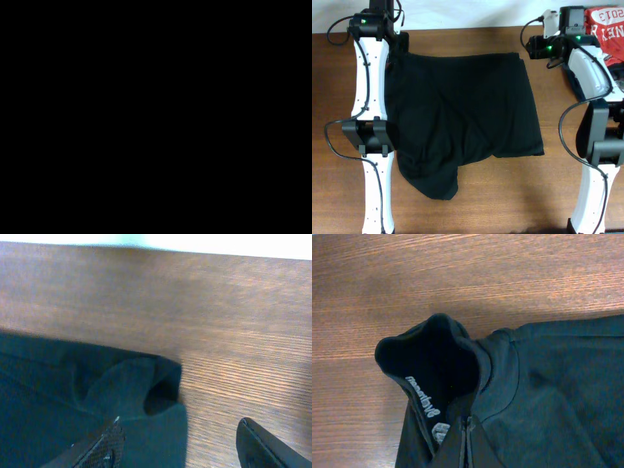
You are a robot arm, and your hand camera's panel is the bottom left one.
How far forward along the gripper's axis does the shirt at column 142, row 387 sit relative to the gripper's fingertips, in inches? 3.4
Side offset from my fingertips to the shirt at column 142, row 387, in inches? left by 1.3
